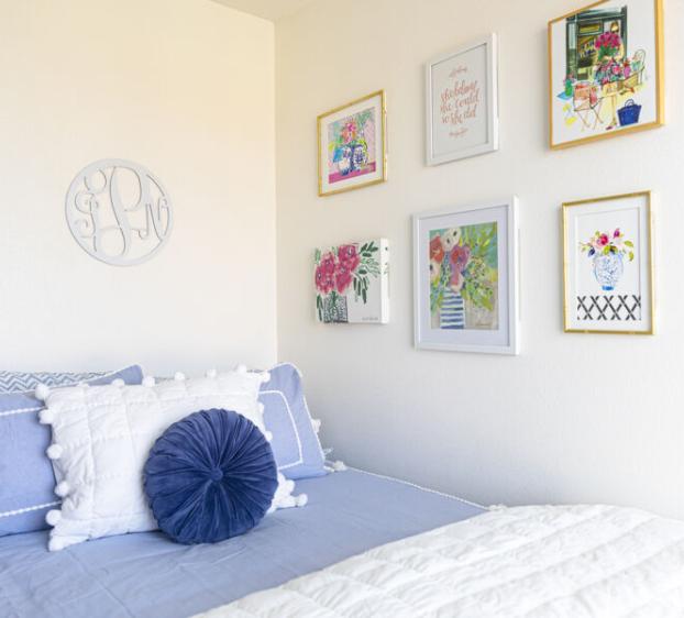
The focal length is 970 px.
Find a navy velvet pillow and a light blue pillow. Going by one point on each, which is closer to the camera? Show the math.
Navy velvet pillow: at (210, 477), depth ≈ 265.2 cm
Light blue pillow: at (290, 425), depth ≈ 320.7 cm
Compare the depths: 265.2 < 320.7
Closer to the camera: navy velvet pillow
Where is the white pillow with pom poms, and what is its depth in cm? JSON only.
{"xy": [124, 447], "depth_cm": 268.8}
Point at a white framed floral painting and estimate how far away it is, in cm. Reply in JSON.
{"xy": [467, 278], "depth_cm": 313.7}
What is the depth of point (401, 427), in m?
3.42
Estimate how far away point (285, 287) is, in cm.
401.5
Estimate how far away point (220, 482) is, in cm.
267.1
